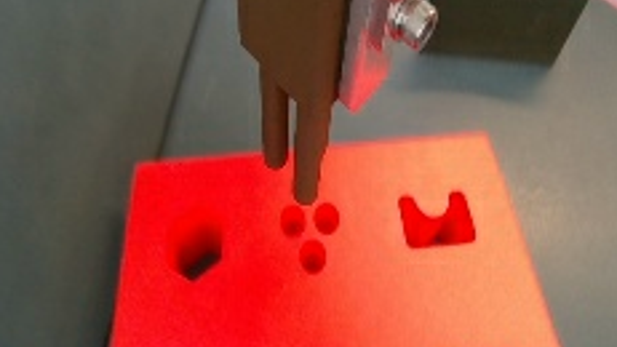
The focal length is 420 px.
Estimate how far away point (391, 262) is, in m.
0.234
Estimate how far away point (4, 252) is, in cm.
22.9
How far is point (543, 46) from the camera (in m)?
0.358
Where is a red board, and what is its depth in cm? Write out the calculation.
Position in the image: (409, 289)
Edges: (118, 296), (540, 296)
Apparent span = 540 - 118 = 422 px
True span ≈ 22.9 cm
Distance = focal length × true span / apparent span = 420 × 22.9 / 422 = 22.8 cm
